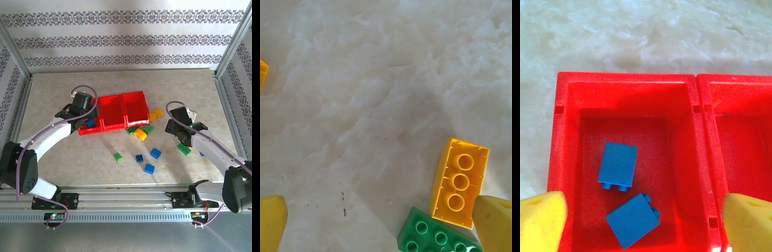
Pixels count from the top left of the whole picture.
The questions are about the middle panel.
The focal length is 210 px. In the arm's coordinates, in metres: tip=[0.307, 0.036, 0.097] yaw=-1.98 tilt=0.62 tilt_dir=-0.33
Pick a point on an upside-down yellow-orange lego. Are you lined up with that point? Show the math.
Upside-down yellow-orange lego: pixel (459, 182)
Spot straight below the gripper: (385, 185)
Offset right in the picture ≈ 0.059 m
Offset up in the picture ≈ 0.004 m
Picture right, in the arm's axes = (cos(yaw), sin(yaw)) = (cos(-1.98), sin(-1.98)) = (-0.398, -0.917)
Picture up, in the arm's axes = (-sin(yaw), cos(yaw)) = (0.917, -0.398)
Move = offset right × picture right + offset up × picture up = 0.059 × (-0.398, -0.917) + 0.004 × (0.917, -0.398) = (-0.020, -0.056) m
Goal = tip + move = (0.307, 0.036) + (-0.020, -0.056) = (0.287, -0.020) m
Length of the move = √((-0.020)² + (-0.056)²) = 0.059 m
Lined up (within 0.02 m)? 0.059 ≥ 0.02, so no
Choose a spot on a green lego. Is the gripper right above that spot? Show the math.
Green lego: pixel (437, 239)
Spot straight below the gripper: (385, 185)
Offset right in the picture ≈ 0.039 m
Offset up in the picture ≈ -0.038 m
Picture right, in the arm's axes = (cos(yaw), sin(yaw)) = (cos(-1.98), sin(-1.98)) = (-0.398, -0.917)
Picture up, in the arm's axes = (-sin(yaw), cos(yaw)) = (0.917, -0.398)
Move = offset right × picture right + offset up × picture up = 0.039 × (-0.398, -0.917) + (-0.038) × (0.917, -0.398) = (-0.050, -0.021) m
Goal = tip + move = (0.307, 0.036) + (-0.050, -0.021) = (0.257, 0.015) m
Length of the move = √((-0.050)² + (-0.021)²) = 0.054 m
Lined up (within 0.02 m)? 0.054 ≥ 0.02, so no
